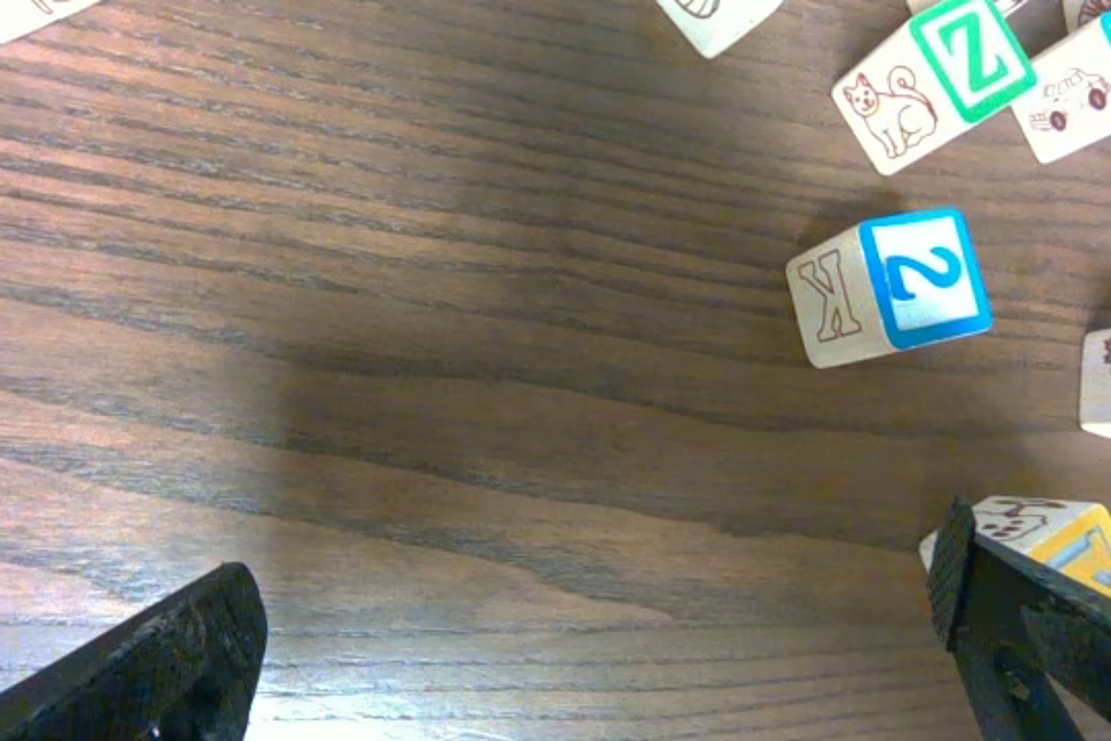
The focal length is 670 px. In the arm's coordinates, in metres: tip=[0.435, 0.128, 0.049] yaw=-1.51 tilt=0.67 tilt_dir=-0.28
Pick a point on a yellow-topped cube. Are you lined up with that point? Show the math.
Yellow-topped cube: at (1052, 546)
Spot straight below the gripper: (517, 573)
Offset right in the picture ~ 0.117 m
Offset up in the picture ~ 0.006 m
Picture right, in the arm's axes = (cos(yaw), sin(yaw)) = (cos(-1.51), sin(-1.51)) = (0.061, -0.998)
Picture up, in the arm's axes = (-sin(yaw), cos(yaw)) = (0.998, 0.061)
Move = offset right * picture right + offset up * picture up = 0.117 * (0.061, -0.998) + 0.006 * (0.998, 0.061) = (0.013, -0.116) m
New position = tip + move = (0.435, 0.128) + (0.013, -0.116) = (0.448, 0.012) m
Distance to move = sqrt(0.013**2 + (-0.116)**2) = 0.117 m
Lined up (within 0.02 m)? 0.117 >= 0.02, so no
